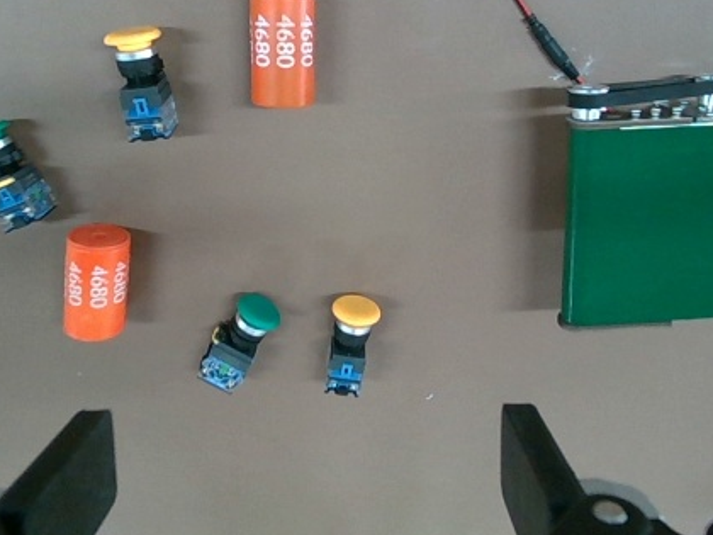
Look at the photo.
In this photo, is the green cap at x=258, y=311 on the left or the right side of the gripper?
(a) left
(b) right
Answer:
(a) left
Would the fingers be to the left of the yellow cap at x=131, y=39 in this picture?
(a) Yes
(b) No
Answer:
(b) No
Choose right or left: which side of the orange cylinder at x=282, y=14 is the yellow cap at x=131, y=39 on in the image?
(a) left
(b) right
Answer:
(a) left
